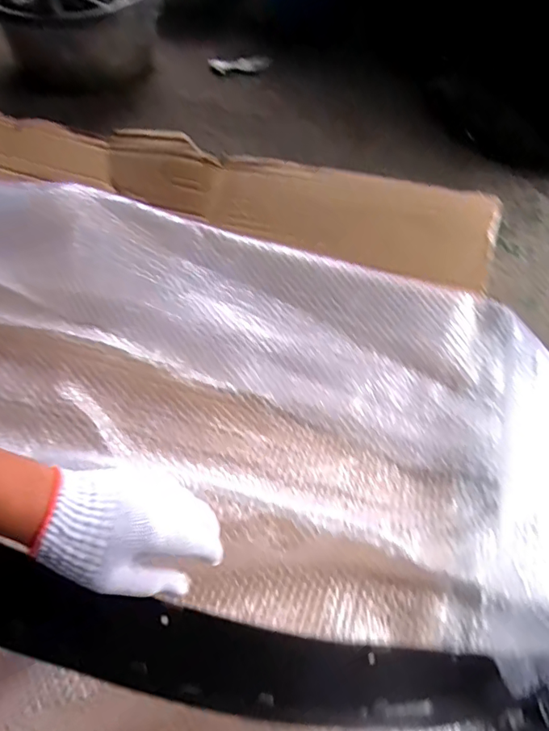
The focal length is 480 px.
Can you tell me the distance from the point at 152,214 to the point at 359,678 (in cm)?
67.6

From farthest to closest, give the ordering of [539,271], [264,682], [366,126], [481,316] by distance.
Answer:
1. [366,126]
2. [539,271]
3. [481,316]
4. [264,682]

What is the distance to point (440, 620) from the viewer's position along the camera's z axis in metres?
0.542

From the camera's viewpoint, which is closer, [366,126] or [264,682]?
[264,682]

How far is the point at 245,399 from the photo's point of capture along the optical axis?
2.172 ft

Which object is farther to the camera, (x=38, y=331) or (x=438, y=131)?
(x=438, y=131)

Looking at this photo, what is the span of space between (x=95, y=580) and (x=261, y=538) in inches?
8.77

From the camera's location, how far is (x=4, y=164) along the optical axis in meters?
0.907

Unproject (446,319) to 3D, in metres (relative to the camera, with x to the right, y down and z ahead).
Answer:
(0.253, -0.068, 0.703)

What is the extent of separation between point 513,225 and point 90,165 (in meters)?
0.824

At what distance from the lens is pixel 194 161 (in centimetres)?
79.0

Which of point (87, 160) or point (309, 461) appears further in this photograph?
point (87, 160)

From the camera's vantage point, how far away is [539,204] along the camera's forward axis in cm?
88.6

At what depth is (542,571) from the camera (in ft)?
1.528

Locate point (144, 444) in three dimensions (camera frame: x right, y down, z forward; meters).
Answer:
(-0.174, 0.106, 0.636)

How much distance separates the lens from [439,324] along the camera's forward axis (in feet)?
2.304

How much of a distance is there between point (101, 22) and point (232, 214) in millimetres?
370

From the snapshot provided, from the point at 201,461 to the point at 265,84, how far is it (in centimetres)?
84.7

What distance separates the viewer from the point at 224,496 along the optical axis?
56.0 cm

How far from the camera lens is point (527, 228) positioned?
873mm

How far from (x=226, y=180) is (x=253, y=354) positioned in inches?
11.99

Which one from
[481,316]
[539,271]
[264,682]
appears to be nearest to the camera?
[264,682]

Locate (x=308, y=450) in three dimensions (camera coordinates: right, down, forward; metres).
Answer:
(0.045, 0.113, 0.634)
